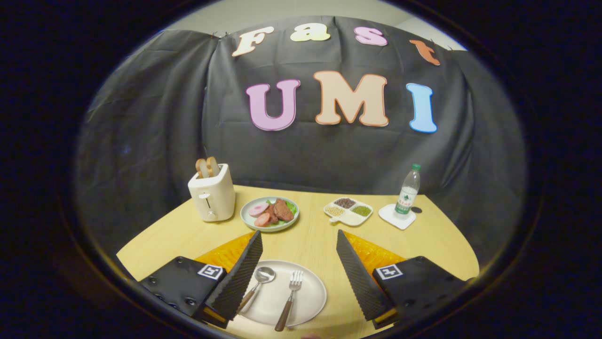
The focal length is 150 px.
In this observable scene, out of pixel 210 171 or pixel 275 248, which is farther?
pixel 210 171

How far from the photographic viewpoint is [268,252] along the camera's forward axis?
0.353m

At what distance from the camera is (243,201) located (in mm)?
618

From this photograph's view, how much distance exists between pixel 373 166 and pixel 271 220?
55.2 centimetres

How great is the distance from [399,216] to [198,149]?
1165 mm

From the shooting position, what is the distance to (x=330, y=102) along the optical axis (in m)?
0.644

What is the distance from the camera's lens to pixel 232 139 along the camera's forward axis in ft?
2.655

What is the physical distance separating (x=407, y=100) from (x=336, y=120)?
1.343 feet

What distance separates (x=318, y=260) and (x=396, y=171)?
62.6 centimetres

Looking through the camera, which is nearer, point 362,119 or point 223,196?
point 223,196

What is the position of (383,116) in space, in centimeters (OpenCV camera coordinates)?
(37.8, -32.1, 61.2)

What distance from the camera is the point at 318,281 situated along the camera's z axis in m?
0.243

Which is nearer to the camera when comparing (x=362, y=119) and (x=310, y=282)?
(x=310, y=282)

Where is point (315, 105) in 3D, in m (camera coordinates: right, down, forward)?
(0.056, -0.381, 0.662)

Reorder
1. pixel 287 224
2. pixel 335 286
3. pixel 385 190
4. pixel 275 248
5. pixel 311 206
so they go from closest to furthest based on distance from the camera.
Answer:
1. pixel 335 286
2. pixel 275 248
3. pixel 287 224
4. pixel 311 206
5. pixel 385 190

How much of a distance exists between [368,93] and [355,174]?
0.467 m

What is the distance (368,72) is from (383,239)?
815 millimetres

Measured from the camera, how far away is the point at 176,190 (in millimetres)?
815

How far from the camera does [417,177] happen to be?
0.401 metres

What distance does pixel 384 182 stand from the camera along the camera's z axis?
723 millimetres

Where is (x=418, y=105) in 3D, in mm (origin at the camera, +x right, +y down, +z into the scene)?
(579, -404, 534)

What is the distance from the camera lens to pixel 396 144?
2.108 feet

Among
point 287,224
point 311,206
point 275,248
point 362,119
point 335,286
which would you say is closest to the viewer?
point 335,286
